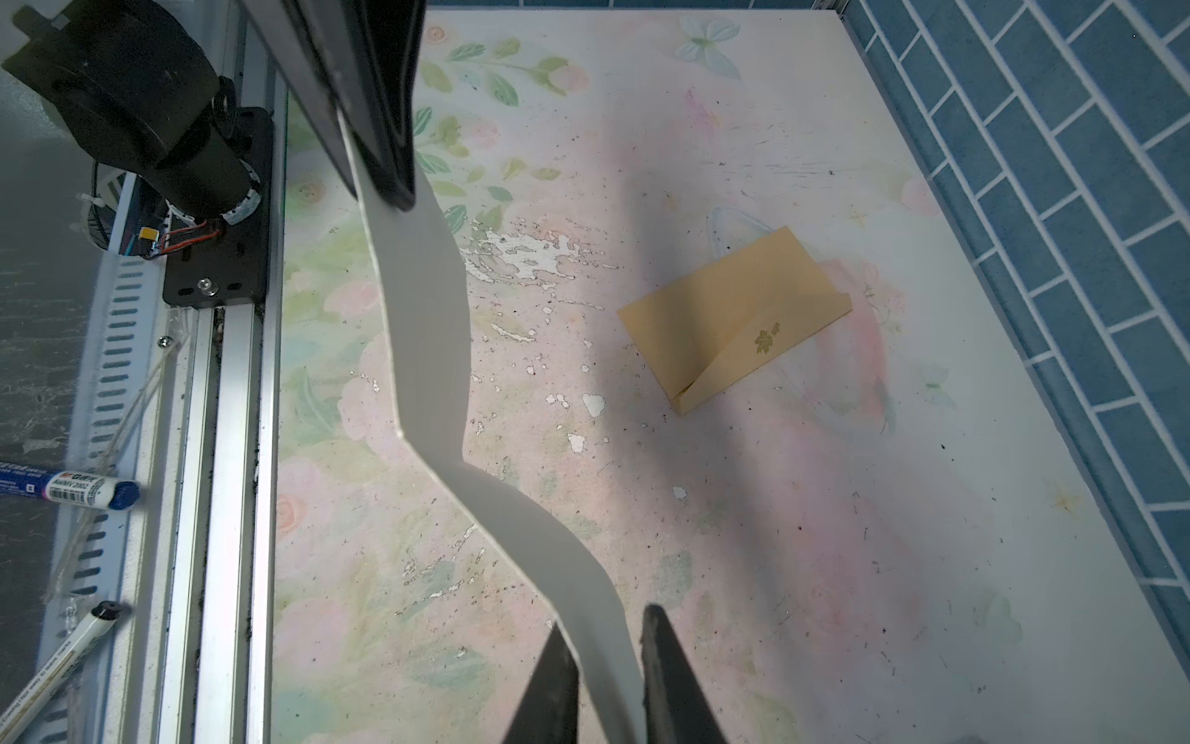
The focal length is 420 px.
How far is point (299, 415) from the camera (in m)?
0.33
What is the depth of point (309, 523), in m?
0.31
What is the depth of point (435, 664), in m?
0.29
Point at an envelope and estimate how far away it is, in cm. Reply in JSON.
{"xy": [721, 321], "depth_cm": 41.1}
